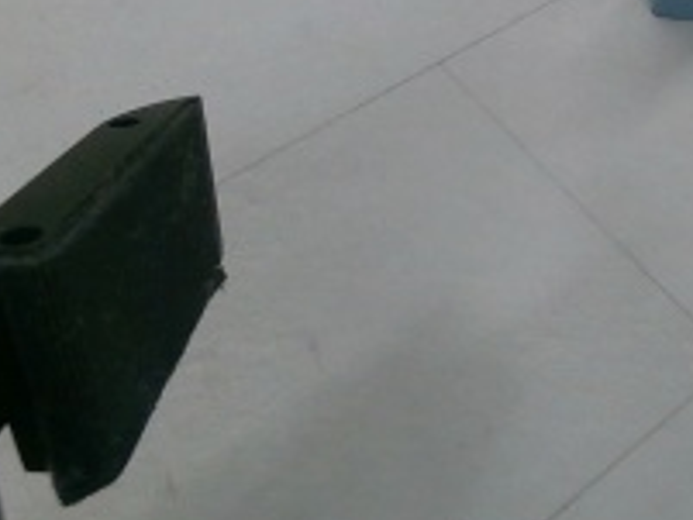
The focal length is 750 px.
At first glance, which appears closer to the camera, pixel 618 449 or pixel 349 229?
pixel 618 449

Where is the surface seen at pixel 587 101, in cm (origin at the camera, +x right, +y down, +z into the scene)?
(5.5, -3.6, 16.2)

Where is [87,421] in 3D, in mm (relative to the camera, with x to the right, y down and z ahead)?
(-25, 16, 79)

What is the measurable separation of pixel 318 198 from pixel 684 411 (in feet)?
0.269

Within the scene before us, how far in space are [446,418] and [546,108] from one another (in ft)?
0.242

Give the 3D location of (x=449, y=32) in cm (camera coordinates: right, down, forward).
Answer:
(2.5, -5.5, 17.5)

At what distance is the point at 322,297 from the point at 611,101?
0.079 m

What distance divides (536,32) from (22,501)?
0.141m

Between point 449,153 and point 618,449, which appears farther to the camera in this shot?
point 449,153

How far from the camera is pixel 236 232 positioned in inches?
6.10

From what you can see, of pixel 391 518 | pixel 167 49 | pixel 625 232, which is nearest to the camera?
pixel 391 518

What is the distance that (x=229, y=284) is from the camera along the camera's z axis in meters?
0.149

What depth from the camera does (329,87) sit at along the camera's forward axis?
0.559ft

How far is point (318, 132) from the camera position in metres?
0.165

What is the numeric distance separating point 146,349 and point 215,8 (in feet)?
0.396

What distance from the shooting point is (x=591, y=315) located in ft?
0.455

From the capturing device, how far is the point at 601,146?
15.6 cm

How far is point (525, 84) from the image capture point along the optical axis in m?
0.166

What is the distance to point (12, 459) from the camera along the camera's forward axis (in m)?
0.138

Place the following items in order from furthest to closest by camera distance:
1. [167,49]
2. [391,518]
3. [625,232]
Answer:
[167,49] → [625,232] → [391,518]

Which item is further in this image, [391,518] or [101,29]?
[101,29]

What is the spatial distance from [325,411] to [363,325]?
17mm

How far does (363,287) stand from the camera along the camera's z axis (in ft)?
0.480
